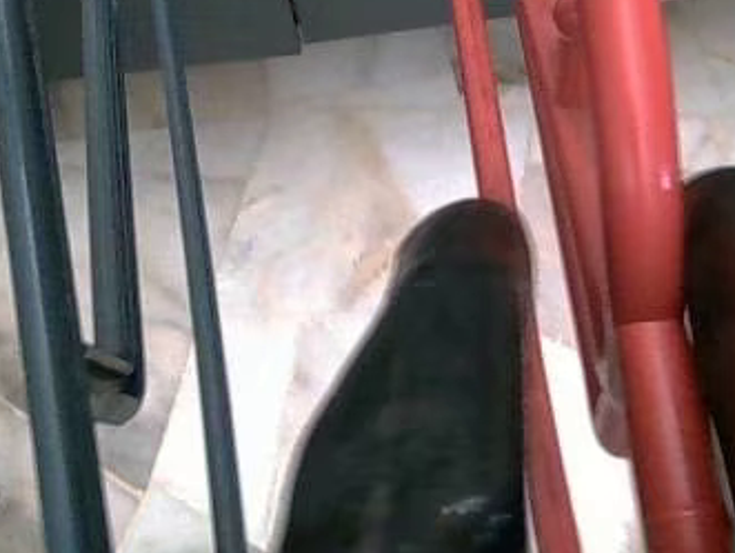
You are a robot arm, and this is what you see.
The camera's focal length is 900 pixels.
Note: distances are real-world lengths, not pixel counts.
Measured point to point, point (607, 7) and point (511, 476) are 4.0 cm apart.
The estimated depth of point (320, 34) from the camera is 78.4 cm.
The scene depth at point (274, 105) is 107.7 cm.
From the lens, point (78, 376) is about 10.0 cm away.
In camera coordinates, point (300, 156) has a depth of 103.4 cm.
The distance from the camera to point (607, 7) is 7.2 cm.
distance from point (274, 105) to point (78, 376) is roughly 100.3 cm
